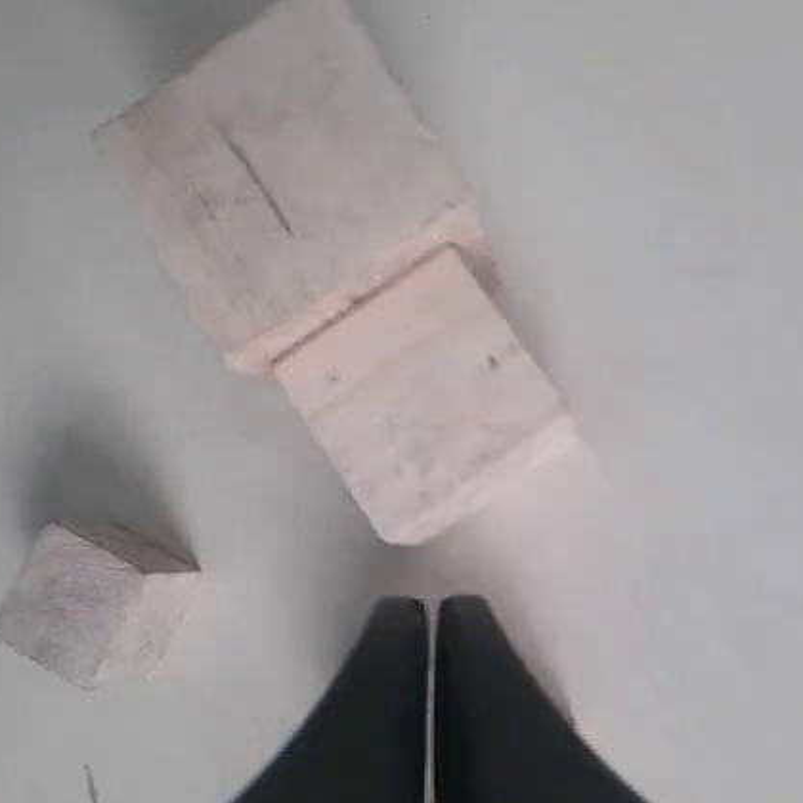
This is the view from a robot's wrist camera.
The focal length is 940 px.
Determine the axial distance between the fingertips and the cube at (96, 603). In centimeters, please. Approx. 14.3 cm
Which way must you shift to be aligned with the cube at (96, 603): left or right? Left
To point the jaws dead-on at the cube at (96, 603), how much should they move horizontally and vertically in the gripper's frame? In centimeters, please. 9.6 cm to the left, then 8.2 cm down
